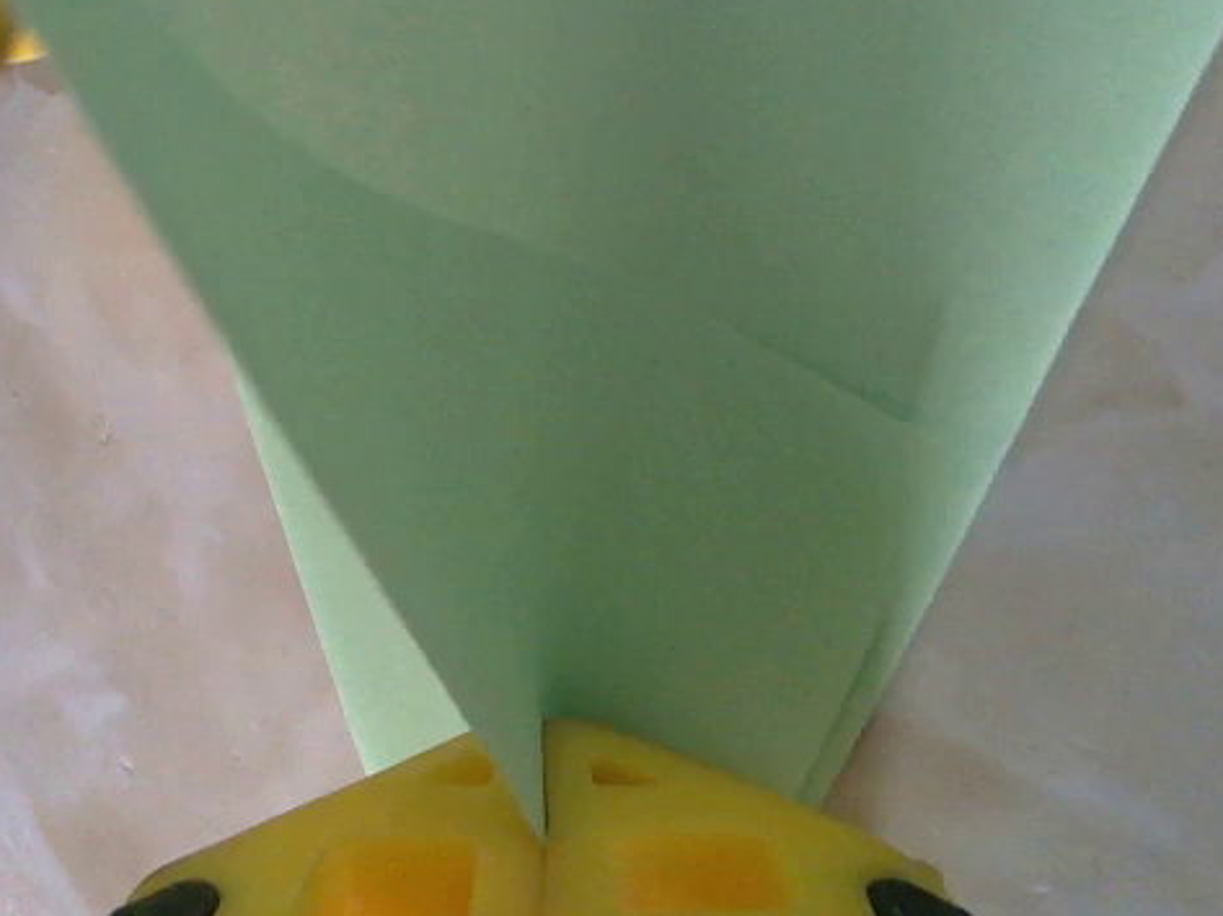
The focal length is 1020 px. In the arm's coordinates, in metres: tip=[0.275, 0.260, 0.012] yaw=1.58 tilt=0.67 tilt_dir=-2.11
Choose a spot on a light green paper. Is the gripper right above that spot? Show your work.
Light green paper: pixel (637, 146)
Spot straight below the gripper: (550, 765)
Offset right in the picture: about 0.012 m
Offset up in the picture: about 0.056 m
Picture right, in the arm's axes = (cos(yaw), sin(yaw)) = (cos(1.58), sin(1.58)) = (-0.009, 1.000)
Picture up, in the arm's axes = (-sin(yaw), cos(yaw)) = (-1.000, -0.009)
Move = offset right * picture right + offset up * picture up = 0.012 * (-0.009, 1.000) + 0.056 * (-1.000, -0.009) = (-0.056, 0.011) m
Goal = tip + move = (0.275, 0.260) + (-0.056, 0.011) = (0.219, 0.271) m
Length of the move = sqrt((-0.056)^2 + 0.011^2) = 0.057 m
Lined up (within 0.02 m)? 0.057 >= 0.02, so no
